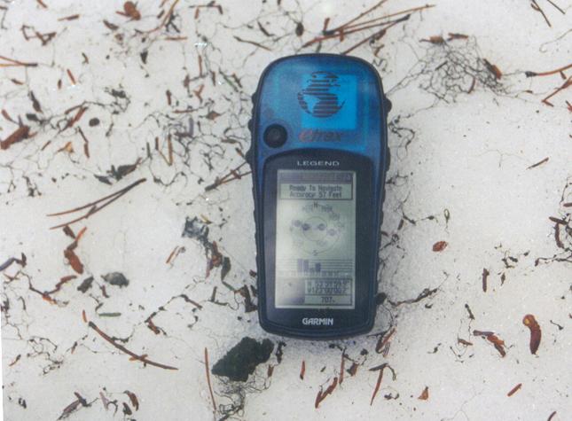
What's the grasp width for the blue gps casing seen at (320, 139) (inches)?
2.0in
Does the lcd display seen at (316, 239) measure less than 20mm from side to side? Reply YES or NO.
NO
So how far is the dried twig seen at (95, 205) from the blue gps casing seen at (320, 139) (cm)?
9.9cm
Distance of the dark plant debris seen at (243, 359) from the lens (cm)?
44.2cm
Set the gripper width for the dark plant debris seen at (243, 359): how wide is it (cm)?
1.3cm
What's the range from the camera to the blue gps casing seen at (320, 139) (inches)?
16.9in
